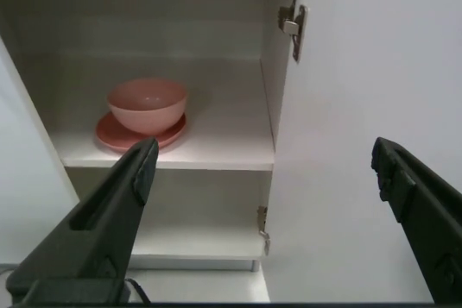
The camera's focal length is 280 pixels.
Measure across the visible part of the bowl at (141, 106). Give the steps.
Actual size ≈ 12.3 cm
Edge pixels: (110, 106), (185, 106)
Size in the image = 185 - 110 = 75 px
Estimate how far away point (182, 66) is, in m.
0.712
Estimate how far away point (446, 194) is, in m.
0.084
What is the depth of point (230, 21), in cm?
75.4
